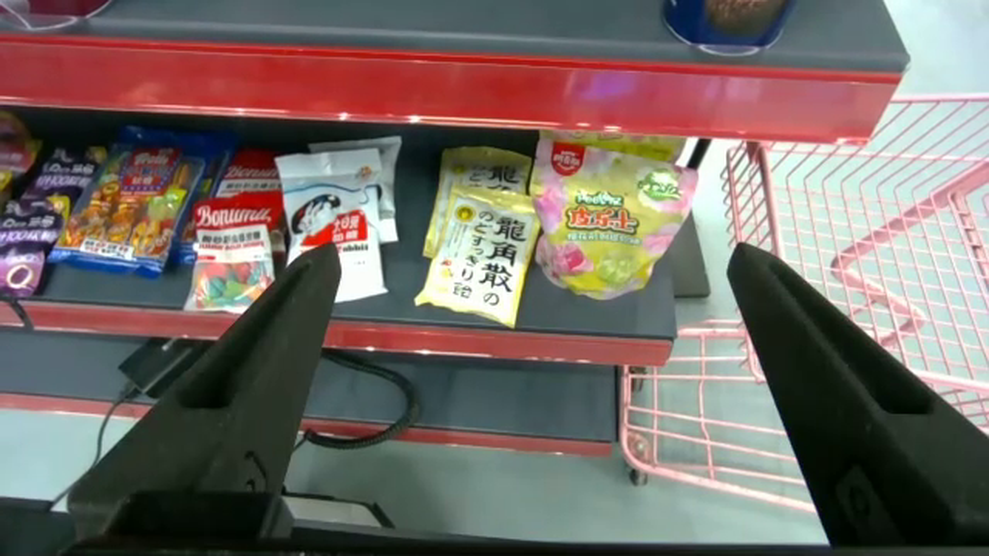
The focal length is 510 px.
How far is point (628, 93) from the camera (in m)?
0.28
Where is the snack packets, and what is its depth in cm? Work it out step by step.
Position in the image: (479, 232)
Edge pixels: (438, 241), (527, 264)
Size in pixels = √((527 - 438)² + (264 - 241)²) = 92 px
Physical size ≈ 12.1 cm
Distance from the camera = focal length × physical size / size in pixels = 510 × 12.1 / 92 = 67.1 cm
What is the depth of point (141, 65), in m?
0.29
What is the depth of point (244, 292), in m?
0.66
